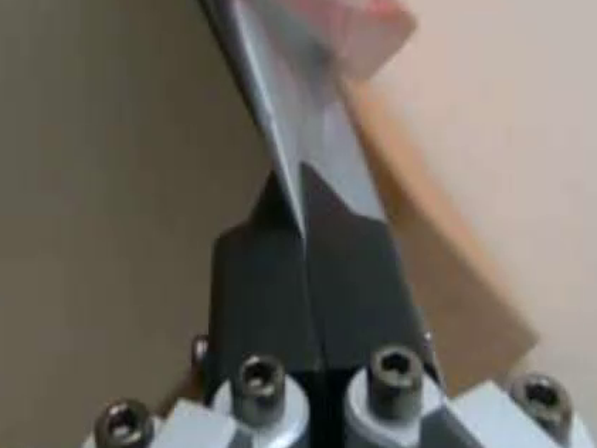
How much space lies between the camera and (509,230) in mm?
493

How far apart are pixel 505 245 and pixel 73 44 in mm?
345

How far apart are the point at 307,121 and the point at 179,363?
0.298 feet

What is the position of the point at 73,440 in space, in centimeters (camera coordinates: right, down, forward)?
(-7.1, 5.1, 21.6)

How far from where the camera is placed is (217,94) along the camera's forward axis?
0.684ft

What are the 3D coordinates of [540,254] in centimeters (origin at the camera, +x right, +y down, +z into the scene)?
(16.3, 1.4, 48.3)

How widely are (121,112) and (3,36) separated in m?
0.068

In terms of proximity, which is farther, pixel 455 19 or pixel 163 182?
pixel 455 19

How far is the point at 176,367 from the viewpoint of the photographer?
204mm

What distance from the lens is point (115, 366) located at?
0.698 ft

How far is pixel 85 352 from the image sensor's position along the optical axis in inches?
8.58

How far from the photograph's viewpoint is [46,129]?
0.237 metres

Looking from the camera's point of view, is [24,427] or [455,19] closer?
[24,427]

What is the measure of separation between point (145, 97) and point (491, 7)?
0.367m

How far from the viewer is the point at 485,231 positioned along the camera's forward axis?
1.638ft

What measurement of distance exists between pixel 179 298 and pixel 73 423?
0.048 meters

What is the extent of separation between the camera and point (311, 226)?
12.5 cm

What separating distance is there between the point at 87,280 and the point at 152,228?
0.028 meters

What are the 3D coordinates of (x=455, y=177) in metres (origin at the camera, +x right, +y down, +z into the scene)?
(0.113, -0.026, 0.513)

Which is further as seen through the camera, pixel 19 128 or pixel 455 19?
pixel 455 19

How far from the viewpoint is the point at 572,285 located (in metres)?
0.473
